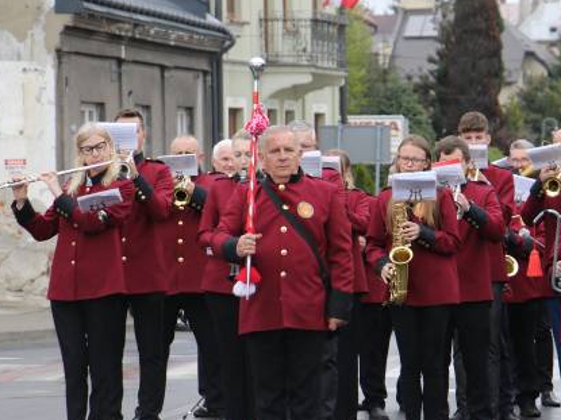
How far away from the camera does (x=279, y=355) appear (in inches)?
408

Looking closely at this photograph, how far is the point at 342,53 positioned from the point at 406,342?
102 feet

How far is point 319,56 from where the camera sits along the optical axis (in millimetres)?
40488

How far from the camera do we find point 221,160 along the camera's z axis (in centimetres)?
1259

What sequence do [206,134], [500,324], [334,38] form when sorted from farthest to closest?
[334,38] > [206,134] > [500,324]

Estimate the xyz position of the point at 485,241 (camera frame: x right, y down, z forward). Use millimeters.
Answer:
(1308, 198, 12147)

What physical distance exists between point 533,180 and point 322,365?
10.8 feet

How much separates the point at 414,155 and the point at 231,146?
4.59ft

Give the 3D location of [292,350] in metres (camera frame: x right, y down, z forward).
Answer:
(0.07, 0.76, 10.32)

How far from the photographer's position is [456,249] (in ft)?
37.5

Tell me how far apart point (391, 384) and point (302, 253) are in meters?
6.33

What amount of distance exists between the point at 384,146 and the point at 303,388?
28273 millimetres

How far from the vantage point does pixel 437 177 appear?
37.7 ft

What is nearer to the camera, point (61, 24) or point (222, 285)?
point (222, 285)

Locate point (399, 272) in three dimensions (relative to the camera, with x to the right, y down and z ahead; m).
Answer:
(0.70, 0.36, 11.21)

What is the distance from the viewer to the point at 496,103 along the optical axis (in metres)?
74.5

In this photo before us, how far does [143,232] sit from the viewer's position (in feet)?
39.9

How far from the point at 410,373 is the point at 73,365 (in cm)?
201

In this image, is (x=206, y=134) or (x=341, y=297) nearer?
(x=341, y=297)

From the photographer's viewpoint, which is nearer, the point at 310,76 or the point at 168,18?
the point at 168,18

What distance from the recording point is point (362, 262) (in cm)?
1283

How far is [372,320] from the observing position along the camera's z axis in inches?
539

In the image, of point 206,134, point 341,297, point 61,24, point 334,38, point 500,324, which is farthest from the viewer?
point 334,38
